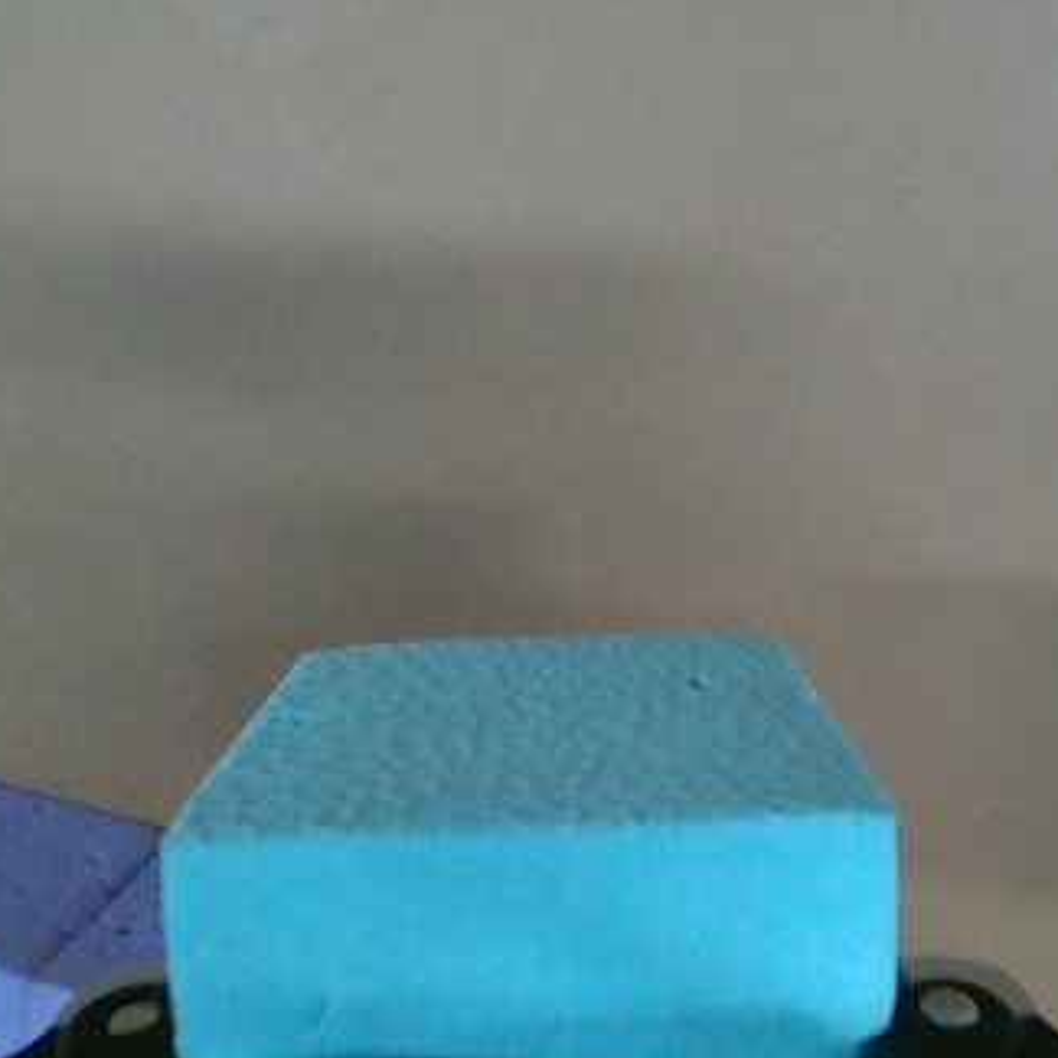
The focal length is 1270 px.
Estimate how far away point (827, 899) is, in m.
0.10
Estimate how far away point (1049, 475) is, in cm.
25.5
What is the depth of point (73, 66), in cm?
27.2
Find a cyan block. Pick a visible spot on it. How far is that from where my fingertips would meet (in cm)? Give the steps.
Where the fingertips would meet: at (557, 873), depth ≈ 16.4 cm
Cyan block: at (556, 883), depth ≈ 9.8 cm
Ahead = object depth - fingertip depth = 9.8 - 16.4 = -6.6 cm
Right of the fingertips ≈ 0.4 cm
Down from the fingertips ≈ -2.3 cm
Distance = √(ahead² + right² + down²) = √((-6.6)² + 0.4² + (-2.3)²) = 7.0 cm
